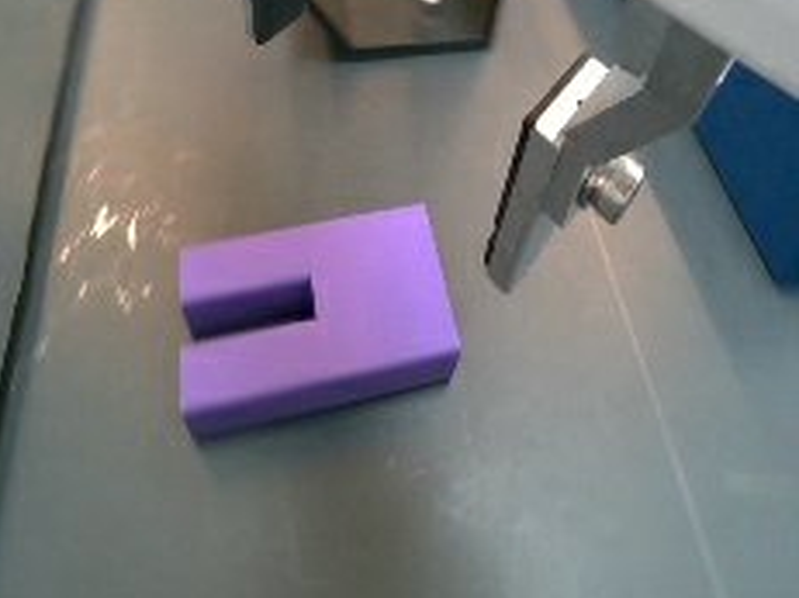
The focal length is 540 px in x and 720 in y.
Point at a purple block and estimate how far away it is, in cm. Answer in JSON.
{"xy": [392, 295], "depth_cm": 20.6}
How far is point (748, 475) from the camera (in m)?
0.198
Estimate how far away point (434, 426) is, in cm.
20.4
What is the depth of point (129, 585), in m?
0.179
